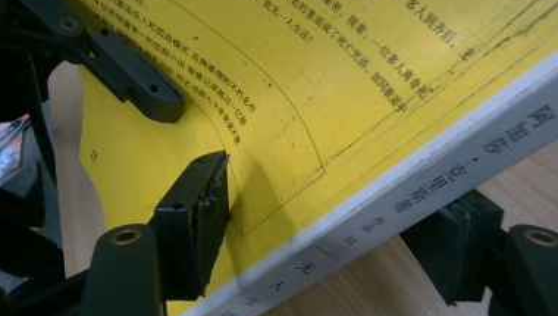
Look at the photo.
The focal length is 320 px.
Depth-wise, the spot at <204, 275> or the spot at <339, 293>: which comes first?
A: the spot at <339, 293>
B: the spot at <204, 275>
B
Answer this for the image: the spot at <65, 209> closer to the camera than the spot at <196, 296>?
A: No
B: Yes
A
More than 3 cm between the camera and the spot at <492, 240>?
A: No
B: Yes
B
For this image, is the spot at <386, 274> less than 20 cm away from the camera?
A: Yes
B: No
A
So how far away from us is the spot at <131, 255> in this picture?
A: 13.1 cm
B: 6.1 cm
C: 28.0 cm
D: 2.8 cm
B
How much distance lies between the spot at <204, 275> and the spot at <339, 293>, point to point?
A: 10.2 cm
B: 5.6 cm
A
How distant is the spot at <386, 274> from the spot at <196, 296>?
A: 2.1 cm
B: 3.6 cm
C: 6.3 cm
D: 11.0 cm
D
